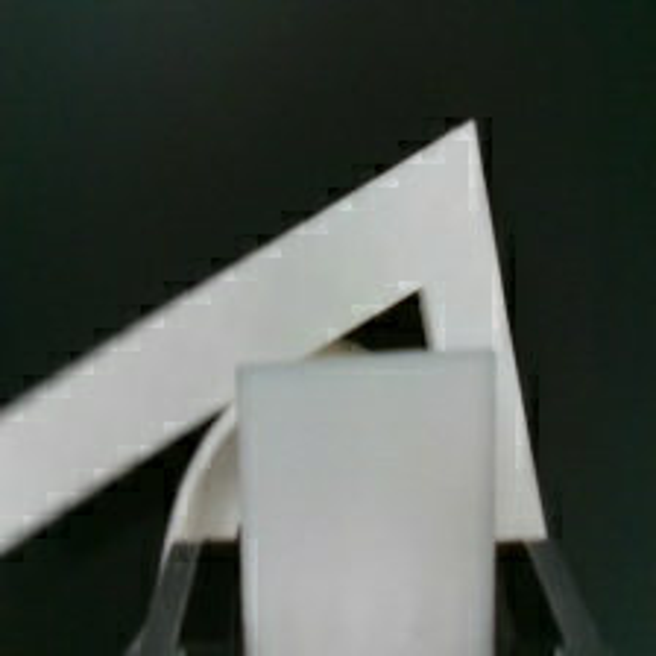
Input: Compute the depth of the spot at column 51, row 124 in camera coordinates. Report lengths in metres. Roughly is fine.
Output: 0.16
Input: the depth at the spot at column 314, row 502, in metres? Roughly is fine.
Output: 0.07
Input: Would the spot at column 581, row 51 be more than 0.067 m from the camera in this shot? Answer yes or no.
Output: Yes
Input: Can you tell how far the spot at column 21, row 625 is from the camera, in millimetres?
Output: 179
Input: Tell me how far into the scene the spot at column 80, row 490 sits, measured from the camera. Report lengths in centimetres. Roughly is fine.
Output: 14
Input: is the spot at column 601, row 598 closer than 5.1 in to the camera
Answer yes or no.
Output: No
